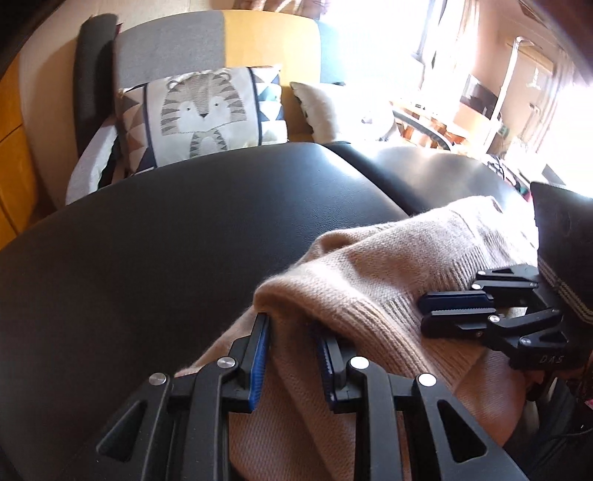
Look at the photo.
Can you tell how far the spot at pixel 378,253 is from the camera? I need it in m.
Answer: 0.143 metres, roughly.
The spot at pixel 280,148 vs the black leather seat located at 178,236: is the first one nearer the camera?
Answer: No.
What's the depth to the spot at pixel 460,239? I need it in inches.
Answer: The depth is 6.3 inches.
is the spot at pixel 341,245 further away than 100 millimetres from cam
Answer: Yes.
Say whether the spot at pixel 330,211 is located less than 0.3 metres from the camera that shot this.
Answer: Yes.
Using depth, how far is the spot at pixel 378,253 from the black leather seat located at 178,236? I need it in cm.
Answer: approx 15.8 centimetres
